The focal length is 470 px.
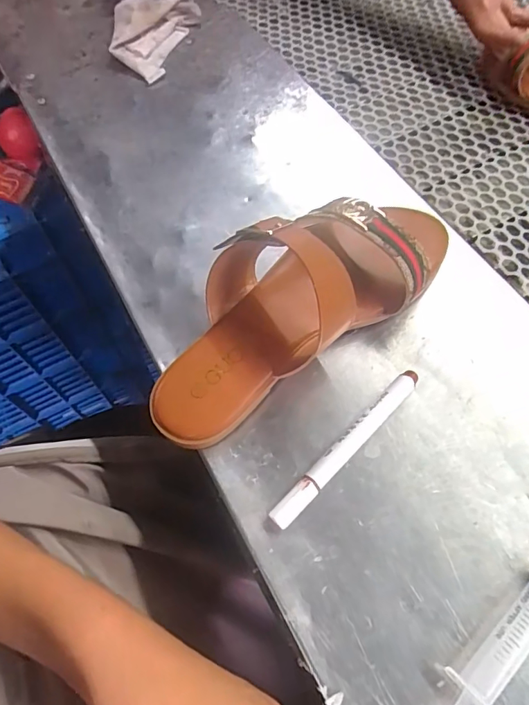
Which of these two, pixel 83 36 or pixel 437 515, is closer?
pixel 437 515

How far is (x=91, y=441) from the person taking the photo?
40.3 centimetres

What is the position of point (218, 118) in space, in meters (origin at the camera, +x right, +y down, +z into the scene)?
(-0.042, -0.213, 0.427)

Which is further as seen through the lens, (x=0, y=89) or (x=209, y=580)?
(x=0, y=89)

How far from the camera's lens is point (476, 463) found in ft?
0.922

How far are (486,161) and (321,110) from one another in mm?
158

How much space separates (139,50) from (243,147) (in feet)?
0.567

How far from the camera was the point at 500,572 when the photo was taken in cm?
25.5

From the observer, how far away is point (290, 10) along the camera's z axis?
1.855 feet

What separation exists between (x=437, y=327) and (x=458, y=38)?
0.401m

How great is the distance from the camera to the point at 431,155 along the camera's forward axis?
17.08 inches

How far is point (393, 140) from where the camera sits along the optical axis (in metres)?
0.446

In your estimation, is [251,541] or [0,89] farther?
[0,89]

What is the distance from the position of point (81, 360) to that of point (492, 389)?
2.101ft

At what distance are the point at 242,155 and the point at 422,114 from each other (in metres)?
0.195

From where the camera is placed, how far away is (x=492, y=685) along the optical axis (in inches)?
8.62

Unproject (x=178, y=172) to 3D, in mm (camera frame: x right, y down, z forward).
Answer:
(-74, -154, 401)

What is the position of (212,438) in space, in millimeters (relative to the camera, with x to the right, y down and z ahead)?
(-31, 52, 280)

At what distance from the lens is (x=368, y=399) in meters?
0.301

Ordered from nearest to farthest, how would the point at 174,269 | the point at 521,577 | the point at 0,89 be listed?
the point at 521,577
the point at 174,269
the point at 0,89

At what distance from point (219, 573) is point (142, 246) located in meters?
0.263

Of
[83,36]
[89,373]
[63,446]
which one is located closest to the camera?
[63,446]

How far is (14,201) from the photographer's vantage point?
0.521 m
